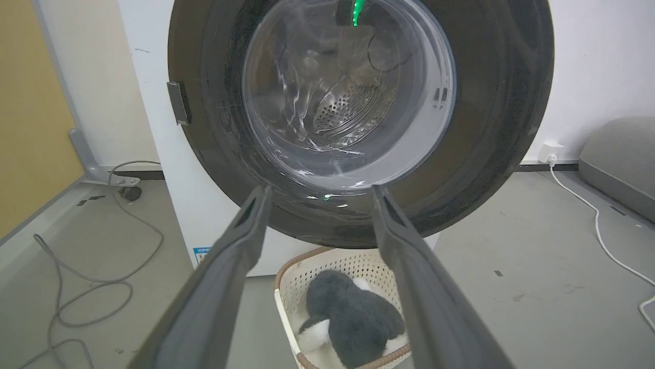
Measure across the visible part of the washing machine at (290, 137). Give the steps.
True size ≈ 57.1 cm
Endpoints: (154, 137), (532, 137)
Apparent size = 532 − 154 = 378 px
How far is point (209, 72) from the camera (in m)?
0.360
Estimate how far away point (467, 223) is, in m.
0.899
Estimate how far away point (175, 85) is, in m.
0.345
